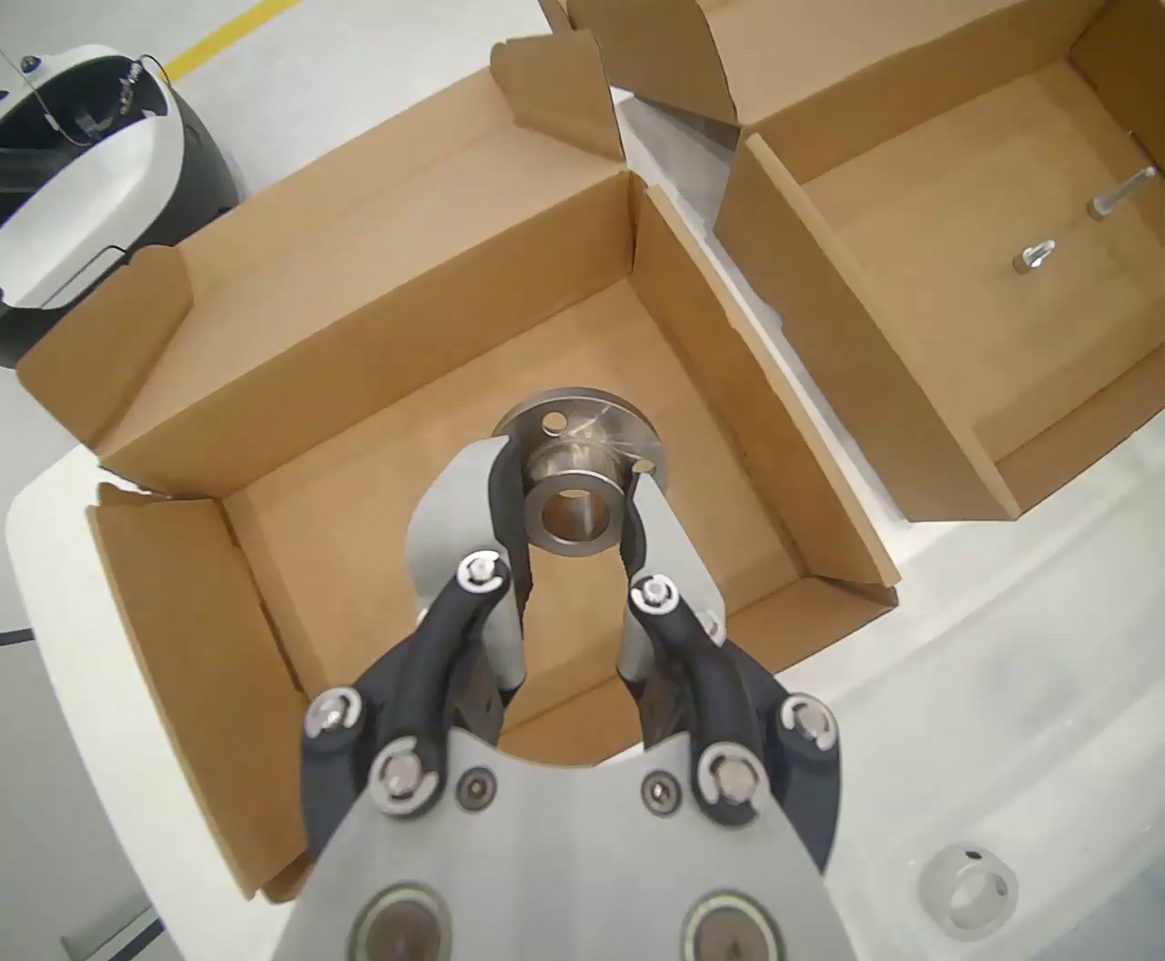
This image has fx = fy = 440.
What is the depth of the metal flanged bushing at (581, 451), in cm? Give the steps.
Physical span ≈ 4.7 cm
Endpoints: (561, 389), (613, 545)
Span in pixels = √((613 - 561)² + (545 - 389)²) = 164 px
Distance from the camera = focal length × physical span / span in pixels = 440 × 4.7 / 164 = 12.6 cm
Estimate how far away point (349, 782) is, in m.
0.062
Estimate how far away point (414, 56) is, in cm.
107.8
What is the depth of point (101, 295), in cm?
26.0
